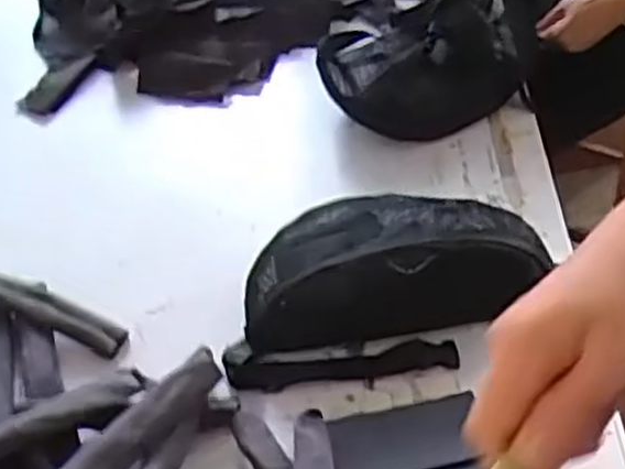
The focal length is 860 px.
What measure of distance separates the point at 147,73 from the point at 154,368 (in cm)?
37.1

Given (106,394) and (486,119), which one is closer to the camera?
(106,394)

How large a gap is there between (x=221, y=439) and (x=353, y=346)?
5.74 inches

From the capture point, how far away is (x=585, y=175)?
2.01 metres

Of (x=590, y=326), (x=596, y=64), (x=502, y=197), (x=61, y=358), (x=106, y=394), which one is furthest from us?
(x=596, y=64)

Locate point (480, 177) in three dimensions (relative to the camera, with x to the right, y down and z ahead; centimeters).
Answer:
(18.5, -6.3, 95.6)

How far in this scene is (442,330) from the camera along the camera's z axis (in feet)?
2.59

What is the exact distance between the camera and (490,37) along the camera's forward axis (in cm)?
101.0

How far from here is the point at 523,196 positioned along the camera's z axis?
898 millimetres

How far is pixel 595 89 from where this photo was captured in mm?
1224

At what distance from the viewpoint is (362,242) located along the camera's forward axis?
78.5cm

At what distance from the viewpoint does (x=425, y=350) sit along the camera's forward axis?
2.549 ft

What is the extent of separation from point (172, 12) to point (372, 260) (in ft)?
1.58

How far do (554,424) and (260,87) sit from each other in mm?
774

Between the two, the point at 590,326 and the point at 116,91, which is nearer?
the point at 590,326

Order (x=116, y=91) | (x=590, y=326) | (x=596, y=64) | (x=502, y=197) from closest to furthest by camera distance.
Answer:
(x=590, y=326), (x=502, y=197), (x=116, y=91), (x=596, y=64)

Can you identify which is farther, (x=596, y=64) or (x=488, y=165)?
(x=596, y=64)

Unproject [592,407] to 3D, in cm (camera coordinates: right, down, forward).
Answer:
(11.1, 6.9, 34.7)

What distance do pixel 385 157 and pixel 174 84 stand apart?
0.30 m

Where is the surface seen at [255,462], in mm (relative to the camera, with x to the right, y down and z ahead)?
(-46, 185, 697)

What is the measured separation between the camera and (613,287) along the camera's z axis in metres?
0.36

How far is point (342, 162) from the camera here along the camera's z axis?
96.4cm

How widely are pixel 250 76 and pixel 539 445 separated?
2.623ft
